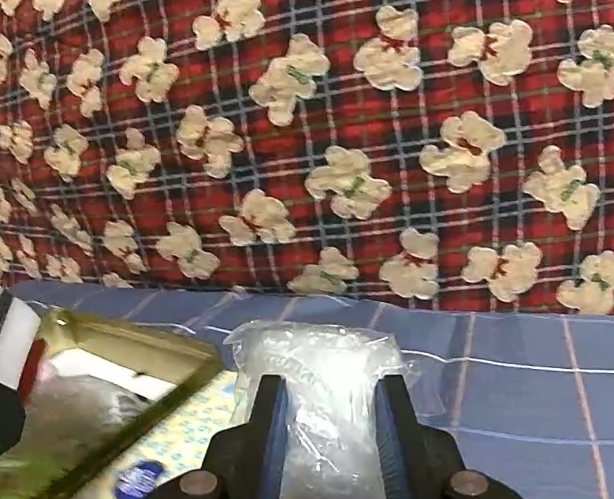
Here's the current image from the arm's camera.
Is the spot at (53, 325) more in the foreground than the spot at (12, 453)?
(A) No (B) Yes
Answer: (A) No
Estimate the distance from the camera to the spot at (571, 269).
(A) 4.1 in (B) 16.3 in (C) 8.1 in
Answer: (B) 16.3 in
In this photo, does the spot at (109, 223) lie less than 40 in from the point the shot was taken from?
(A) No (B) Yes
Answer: (B) Yes
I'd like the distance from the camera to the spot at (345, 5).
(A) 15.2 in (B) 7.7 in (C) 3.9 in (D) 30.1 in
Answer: (A) 15.2 in
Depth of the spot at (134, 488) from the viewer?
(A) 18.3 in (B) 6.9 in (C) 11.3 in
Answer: (B) 6.9 in
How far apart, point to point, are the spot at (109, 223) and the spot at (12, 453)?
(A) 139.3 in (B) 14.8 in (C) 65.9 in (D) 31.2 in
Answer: (B) 14.8 in
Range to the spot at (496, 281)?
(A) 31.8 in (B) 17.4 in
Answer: (B) 17.4 in
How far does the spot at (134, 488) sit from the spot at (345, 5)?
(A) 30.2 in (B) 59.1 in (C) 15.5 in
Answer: (C) 15.5 in
